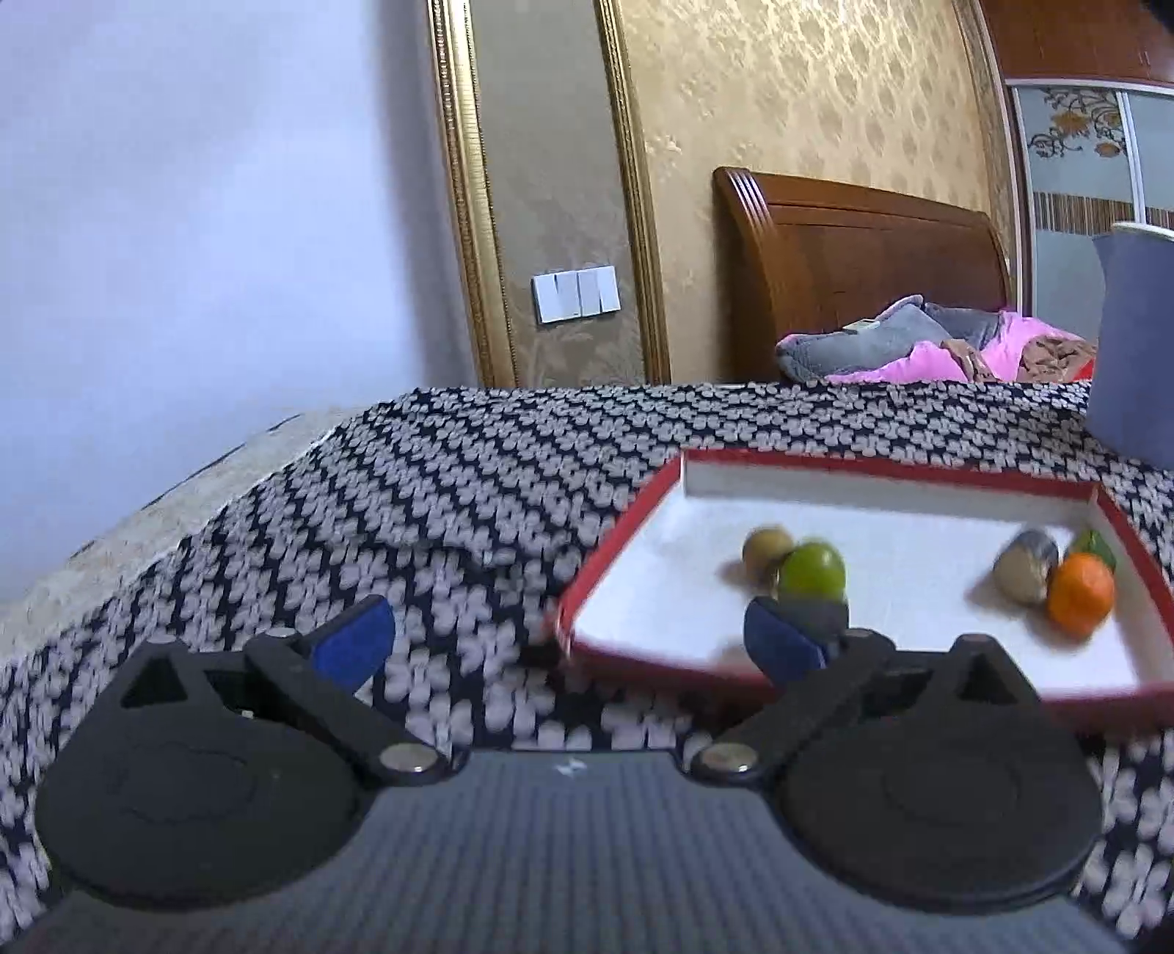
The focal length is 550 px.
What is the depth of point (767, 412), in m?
0.527
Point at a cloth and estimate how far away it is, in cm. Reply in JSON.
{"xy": [458, 505], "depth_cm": 43.2}
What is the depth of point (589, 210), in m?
0.975
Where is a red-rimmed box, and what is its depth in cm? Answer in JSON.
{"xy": [654, 607], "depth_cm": 27.7}
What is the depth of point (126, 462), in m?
0.736
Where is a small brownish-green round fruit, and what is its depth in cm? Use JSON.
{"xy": [768, 544], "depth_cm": 27.4}
